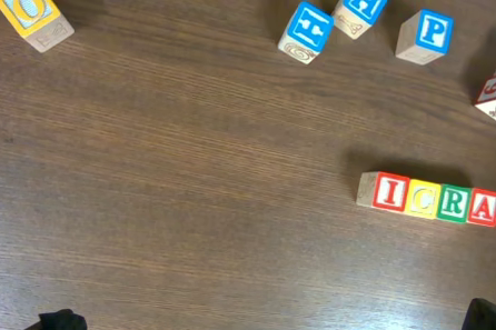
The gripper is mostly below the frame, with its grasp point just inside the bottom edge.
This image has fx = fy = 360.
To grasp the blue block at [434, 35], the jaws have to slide right.
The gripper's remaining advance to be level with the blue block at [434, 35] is 25.6 centimeters.
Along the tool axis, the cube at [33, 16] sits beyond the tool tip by 19.9 centimeters.
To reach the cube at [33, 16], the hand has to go left.
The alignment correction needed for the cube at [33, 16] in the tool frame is 15.3 centimeters to the left and 7.8 centimeters up.
